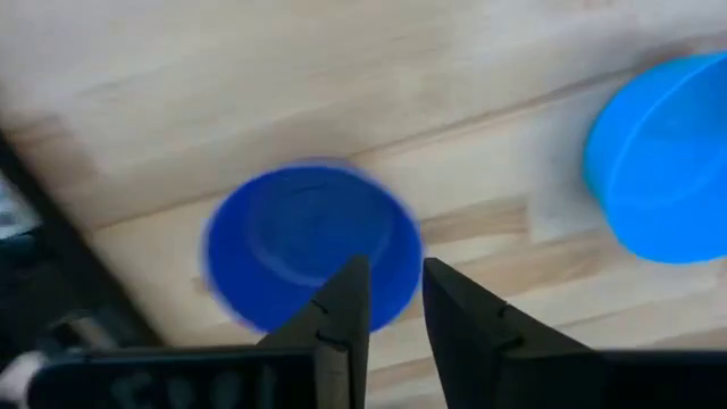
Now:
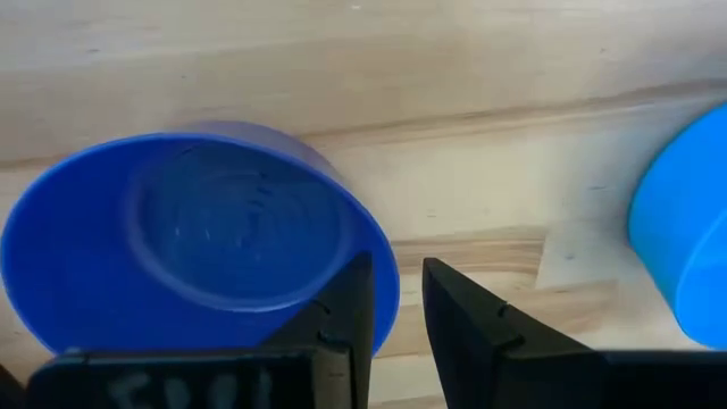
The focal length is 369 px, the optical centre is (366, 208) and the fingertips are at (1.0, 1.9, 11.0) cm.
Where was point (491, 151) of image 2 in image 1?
[472, 146]
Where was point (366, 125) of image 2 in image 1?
[389, 142]
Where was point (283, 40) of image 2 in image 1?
[328, 102]
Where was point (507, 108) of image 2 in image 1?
[477, 115]
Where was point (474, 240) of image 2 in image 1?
[475, 211]
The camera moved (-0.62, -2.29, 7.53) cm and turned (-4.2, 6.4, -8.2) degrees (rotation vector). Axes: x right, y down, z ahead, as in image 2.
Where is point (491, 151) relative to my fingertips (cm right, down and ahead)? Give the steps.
Same point in image 1: (472, 146)
Lens distortion: small
Without the rotation = (472, 146) rotated by (4.2, -6.4, 8.2) degrees = (439, 133)
Shift in x = 439 - 491 = -52 px
Pixels from centre = 439 - 366 = 73 px
Depth = (focal length · move right - pixels from centre · move ahead) / shift = (369 · (-0.62) - 73 · 7.53) / (-52) = (-228.78 - 549.69) / (-52) = -778.47 / (-52) = 15.0 cm
Right of the camera = (x - centre x) · depth / focal length = (491 - 366) · 15.0 / 369 = 5.1 cm
Down from the camera = (y - centre y) · depth / focal length = (151 - 208) · 15.0 / 369 = -2.3 cm
Offset = (right, down, depth) - fingertips = (5.1, -2.3, 15.0) - (1.0, 1.9, 11.0) = (4.1, -4.2, 4.0) cm
Between the fingers? no
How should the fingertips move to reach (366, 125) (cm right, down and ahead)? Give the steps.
Same point in image 1: (389, 142)
Lens distortion: small, but there's too little parallax to triangulate reliably
Estimated depth ≈ 13.9 cm
Right of the camera = (x - centre x) · depth / focal length = (366 - 366) · 13.9 / 369 = 0.0 cm
Down from the camera = (y - centre y) · depth / focal length = (125 - 208) · 13.9 / 369 = -3.1 cm
Offset = (right, down, depth) - fingertips = (0.0, -3.1, 13.9) - (1.0, 1.9, 11.0) = (-1.0, -5.0, 2.9) cm
Between the fingers? no
